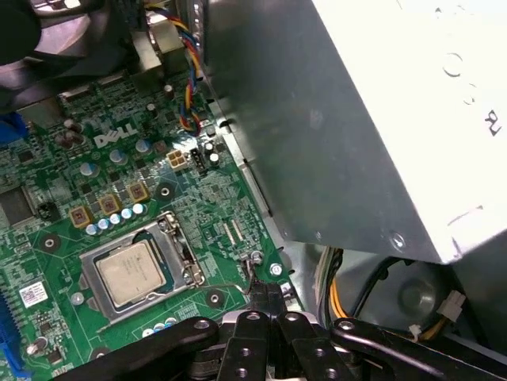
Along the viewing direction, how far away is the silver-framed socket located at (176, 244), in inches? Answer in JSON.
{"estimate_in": 7.8}

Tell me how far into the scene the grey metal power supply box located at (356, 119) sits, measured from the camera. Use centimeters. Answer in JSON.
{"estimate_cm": 7.8}

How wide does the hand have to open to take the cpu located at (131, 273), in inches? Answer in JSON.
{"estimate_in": 1.3}

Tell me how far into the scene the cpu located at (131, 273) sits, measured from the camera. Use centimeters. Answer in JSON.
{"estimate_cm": 19.0}

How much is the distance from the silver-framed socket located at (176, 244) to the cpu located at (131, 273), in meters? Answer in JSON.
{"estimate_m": 0.031}

